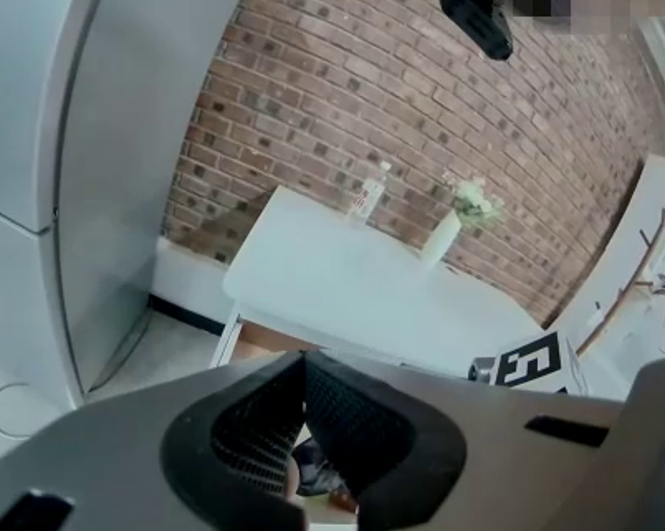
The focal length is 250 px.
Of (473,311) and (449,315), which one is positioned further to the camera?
(473,311)

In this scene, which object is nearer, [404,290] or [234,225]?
[404,290]

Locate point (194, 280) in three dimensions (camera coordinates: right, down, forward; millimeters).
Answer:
(-546, 71, 909)

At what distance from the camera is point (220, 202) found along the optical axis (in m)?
0.80

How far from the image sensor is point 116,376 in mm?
668

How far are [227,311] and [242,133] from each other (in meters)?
0.71

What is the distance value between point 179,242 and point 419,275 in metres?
0.86

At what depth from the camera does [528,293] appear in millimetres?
1226

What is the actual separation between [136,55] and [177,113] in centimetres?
27.5

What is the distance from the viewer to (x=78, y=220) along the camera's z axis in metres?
0.31

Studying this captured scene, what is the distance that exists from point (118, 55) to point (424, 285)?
82.3 centimetres

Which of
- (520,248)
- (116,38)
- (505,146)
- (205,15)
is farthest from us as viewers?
(520,248)

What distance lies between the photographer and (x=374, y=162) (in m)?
0.80

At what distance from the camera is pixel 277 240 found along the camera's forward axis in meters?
0.47

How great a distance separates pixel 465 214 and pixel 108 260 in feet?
3.33

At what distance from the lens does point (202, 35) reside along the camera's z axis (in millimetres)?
399

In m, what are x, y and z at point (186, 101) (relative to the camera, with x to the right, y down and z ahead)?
(-0.388, -0.437, 0.514)

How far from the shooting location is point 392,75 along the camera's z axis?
2.156ft

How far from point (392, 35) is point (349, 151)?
0.41 metres

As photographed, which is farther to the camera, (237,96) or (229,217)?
(229,217)

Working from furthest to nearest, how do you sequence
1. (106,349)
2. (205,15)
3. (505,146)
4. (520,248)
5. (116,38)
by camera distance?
1. (520,248)
2. (505,146)
3. (106,349)
4. (205,15)
5. (116,38)

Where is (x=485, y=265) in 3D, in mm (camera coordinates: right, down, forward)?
(697, 14, 1080)

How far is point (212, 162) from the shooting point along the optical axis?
729 millimetres
